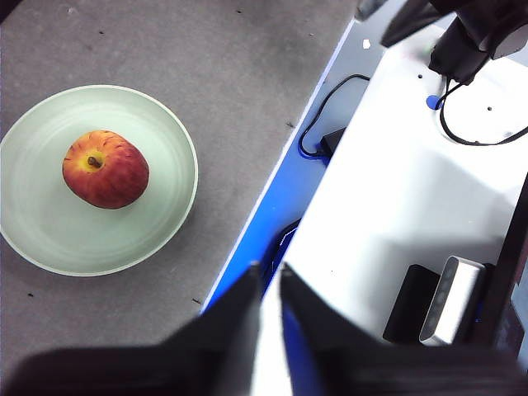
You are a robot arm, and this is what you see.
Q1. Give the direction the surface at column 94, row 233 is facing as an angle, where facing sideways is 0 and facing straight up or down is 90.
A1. 82 deg

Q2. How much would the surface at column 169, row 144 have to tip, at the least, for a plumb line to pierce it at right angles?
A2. 19 deg

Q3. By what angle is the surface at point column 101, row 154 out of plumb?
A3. 76 deg

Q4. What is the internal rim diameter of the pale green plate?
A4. 177 millimeters

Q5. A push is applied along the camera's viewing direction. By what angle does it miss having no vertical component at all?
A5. 75 deg

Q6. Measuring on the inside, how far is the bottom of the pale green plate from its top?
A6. 20 millimeters

